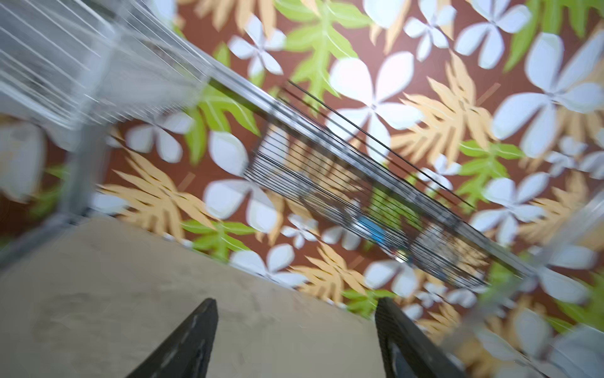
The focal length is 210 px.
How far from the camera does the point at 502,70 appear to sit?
45.5 cm

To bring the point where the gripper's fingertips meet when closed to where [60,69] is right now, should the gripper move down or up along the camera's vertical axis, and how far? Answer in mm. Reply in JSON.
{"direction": "up", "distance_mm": 138}

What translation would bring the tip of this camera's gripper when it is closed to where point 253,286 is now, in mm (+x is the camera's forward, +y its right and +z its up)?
(435, -119, -183)

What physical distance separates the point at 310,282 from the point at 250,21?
0.626m

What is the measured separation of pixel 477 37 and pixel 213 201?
665 millimetres

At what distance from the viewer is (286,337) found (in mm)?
465

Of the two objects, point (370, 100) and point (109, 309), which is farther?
point (370, 100)

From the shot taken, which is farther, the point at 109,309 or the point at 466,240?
the point at 466,240

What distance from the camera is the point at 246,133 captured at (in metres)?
0.474

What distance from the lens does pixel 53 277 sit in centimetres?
34.2

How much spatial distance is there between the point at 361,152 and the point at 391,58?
18.6 cm

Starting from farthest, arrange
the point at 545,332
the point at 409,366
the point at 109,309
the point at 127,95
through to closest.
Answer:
the point at 545,332 → the point at 109,309 → the point at 127,95 → the point at 409,366

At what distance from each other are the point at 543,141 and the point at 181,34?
33.39 inches

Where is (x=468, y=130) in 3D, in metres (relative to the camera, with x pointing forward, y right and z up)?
(0.499, 0.396, 0.124)

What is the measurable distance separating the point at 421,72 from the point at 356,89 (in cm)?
13.7

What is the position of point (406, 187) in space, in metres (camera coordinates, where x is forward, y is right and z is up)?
(0.530, 0.266, -0.002)

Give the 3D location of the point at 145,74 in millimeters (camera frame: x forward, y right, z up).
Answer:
(239, -175, 119)

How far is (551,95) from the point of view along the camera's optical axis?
485 millimetres

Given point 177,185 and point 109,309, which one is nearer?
point 109,309

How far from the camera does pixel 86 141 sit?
1.374 ft

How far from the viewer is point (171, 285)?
1.406ft

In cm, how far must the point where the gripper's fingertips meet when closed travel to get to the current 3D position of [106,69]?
25.8

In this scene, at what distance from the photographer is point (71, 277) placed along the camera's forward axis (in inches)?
13.94

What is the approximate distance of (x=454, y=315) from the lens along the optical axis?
0.754m

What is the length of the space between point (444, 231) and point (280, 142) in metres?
0.502

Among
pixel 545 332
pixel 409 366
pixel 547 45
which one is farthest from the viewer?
pixel 545 332

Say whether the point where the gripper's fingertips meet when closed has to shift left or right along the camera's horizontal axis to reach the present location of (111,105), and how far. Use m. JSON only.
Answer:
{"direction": "left", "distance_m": 0.190}
